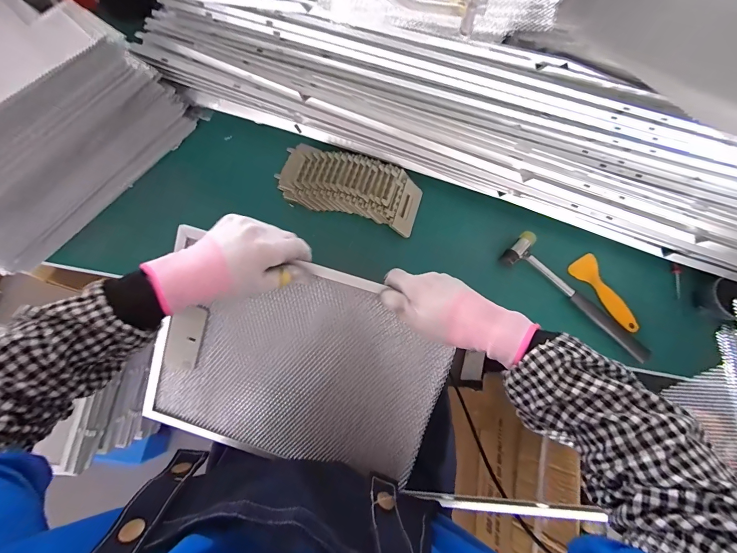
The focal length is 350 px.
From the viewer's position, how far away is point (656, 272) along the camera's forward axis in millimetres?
555

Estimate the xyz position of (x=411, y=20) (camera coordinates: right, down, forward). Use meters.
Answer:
(0.056, -0.333, 0.458)

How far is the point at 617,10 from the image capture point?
49.4cm

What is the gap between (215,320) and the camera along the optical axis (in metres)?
0.419

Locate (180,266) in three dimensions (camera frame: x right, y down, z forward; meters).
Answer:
(-0.184, -0.010, 0.344)

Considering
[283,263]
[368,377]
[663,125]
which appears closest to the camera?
[283,263]

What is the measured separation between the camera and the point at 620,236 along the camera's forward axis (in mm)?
513

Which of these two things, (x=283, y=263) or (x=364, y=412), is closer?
(x=283, y=263)

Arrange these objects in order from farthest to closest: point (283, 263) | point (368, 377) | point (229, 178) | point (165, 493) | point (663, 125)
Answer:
point (229, 178), point (663, 125), point (368, 377), point (283, 263), point (165, 493)

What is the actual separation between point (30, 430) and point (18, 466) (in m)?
0.038

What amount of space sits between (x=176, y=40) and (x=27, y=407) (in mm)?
531

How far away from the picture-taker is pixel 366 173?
0.544 meters

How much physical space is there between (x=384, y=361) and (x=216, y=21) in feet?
1.895

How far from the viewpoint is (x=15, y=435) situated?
287 millimetres

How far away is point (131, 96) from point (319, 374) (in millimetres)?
468

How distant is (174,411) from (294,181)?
359 millimetres

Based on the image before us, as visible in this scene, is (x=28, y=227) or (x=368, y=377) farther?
(x=28, y=227)

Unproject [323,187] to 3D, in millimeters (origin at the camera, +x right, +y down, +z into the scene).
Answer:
(-69, -136, 538)

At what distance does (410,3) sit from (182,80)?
405 millimetres

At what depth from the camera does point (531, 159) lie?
1.674ft

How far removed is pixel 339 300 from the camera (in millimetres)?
403

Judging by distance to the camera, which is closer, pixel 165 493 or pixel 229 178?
pixel 165 493

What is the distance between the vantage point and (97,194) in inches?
21.16
